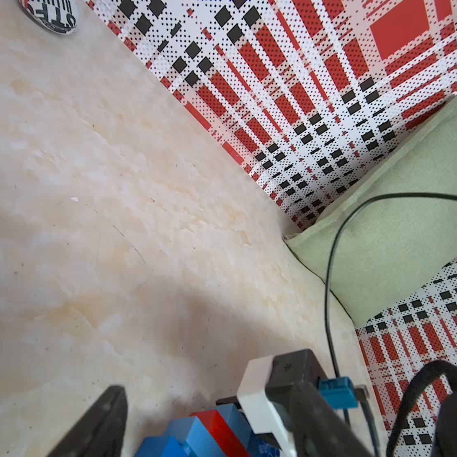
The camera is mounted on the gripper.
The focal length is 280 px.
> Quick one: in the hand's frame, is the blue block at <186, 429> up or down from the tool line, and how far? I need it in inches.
5.0 inches down
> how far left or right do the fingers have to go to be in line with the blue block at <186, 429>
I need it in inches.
0.7 inches to the left
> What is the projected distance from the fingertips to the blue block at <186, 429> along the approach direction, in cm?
6.5 centimetres
